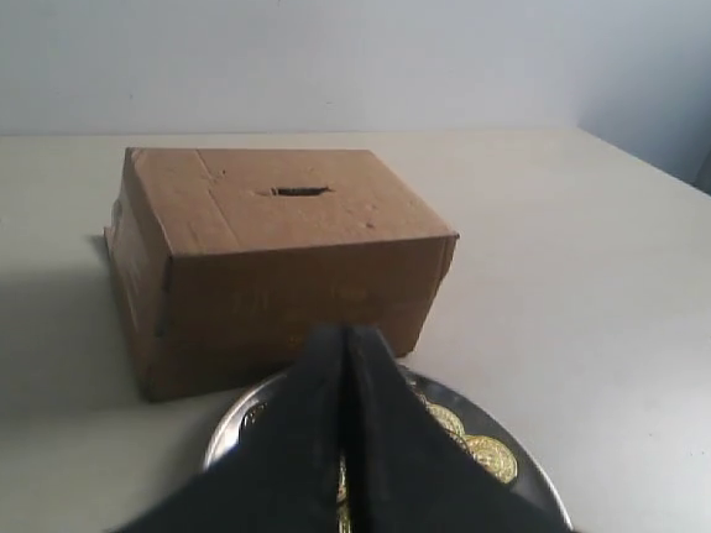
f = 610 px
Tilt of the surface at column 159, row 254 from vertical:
10 degrees
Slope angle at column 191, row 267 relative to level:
84 degrees
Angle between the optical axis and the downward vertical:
57 degrees
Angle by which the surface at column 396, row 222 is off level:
1 degree
